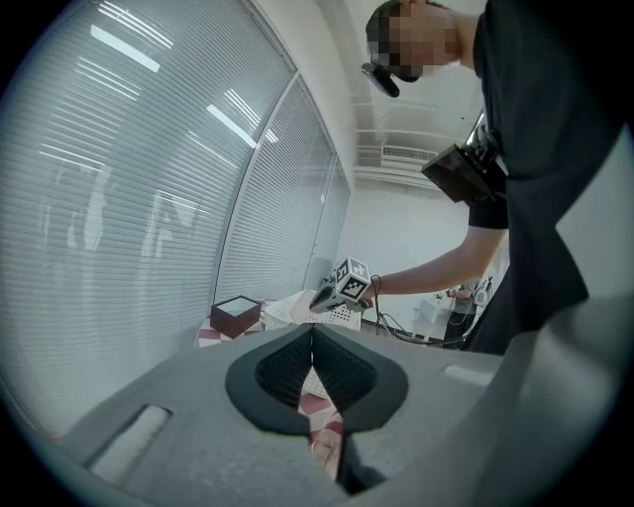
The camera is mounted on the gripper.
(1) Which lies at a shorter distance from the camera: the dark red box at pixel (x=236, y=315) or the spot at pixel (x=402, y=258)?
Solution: dark red box at pixel (x=236, y=315)
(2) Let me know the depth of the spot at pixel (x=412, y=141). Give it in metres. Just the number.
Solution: 1.99
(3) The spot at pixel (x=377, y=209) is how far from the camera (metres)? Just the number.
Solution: 2.71
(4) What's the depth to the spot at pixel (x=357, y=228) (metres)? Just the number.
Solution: 2.80
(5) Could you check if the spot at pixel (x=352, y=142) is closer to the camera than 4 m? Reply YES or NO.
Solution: YES
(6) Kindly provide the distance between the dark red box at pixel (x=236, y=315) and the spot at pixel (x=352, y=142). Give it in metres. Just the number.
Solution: 2.70
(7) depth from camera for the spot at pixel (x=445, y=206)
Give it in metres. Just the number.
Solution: 2.23
